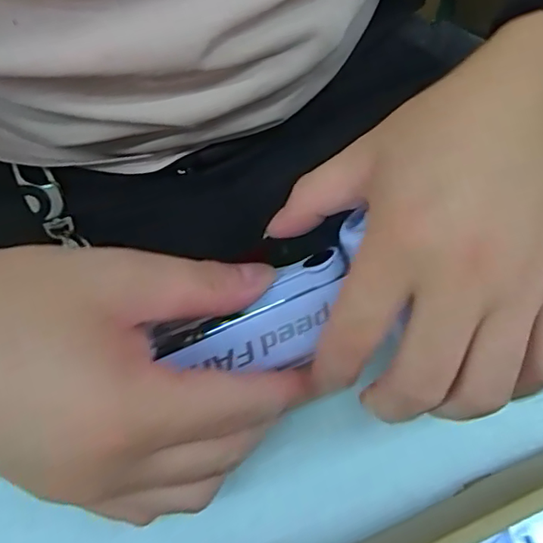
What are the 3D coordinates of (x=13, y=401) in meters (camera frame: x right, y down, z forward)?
(-0.074, 0.036, 0.183)

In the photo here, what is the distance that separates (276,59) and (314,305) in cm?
14.2

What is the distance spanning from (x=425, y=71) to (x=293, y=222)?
0.675 feet

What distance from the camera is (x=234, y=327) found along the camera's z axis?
231 mm

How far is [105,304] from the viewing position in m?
0.197

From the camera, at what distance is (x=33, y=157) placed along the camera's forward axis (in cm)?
36.0

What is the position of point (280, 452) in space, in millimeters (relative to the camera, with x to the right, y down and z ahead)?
(8, 80, 253)

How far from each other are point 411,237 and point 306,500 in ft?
0.458

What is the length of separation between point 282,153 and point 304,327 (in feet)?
0.538

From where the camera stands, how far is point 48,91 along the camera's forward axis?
27.4 cm

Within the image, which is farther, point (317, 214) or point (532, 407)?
point (532, 407)

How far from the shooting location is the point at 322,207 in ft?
0.706

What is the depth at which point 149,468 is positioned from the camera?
0.658 feet

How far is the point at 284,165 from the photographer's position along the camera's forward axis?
0.355 metres

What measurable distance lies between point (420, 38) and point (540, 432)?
27.7cm

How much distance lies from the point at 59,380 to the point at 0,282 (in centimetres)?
4.2

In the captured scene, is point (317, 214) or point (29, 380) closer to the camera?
point (29, 380)

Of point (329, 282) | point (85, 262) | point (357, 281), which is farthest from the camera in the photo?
point (329, 282)

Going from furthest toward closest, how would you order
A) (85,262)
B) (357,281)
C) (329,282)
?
(329,282) → (85,262) → (357,281)

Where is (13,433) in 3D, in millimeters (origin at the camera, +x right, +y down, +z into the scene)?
(-75, 46, 187)

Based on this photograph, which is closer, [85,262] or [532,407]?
[85,262]

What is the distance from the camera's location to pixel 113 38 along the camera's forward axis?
0.247 metres

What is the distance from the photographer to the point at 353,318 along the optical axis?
0.178m
